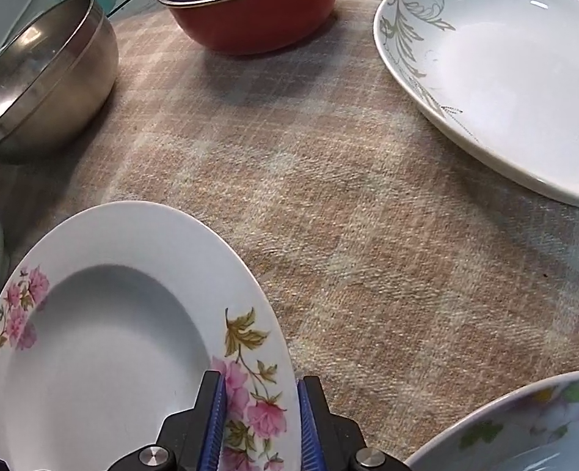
Q: Looking at this photo, is the surface at (384,167) or the surface at (554,322) farther from where the picture was taken? Answer in JSON.
A: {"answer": "surface at (384,167)"}
Q: I need the actual distance from the surface at (328,79) to the surface at (554,322), not the on-screen one. Give it in millimetres. Answer in JSON.
A: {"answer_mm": 163}
Q: What is the true 3D distance from the surface at (412,274) to the surface at (505,40) in millimetres? Answer in JSON.
A: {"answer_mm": 164}
Q: Does the surface at (328,79) appear closer to the camera than the surface at (116,330) in this picture? Answer in JSON.
A: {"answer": false}
Q: Give the 3D distance separating the surface at (324,134) and the surface at (384,167). Give it in millimetres. Answer in JSON.
A: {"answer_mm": 35}
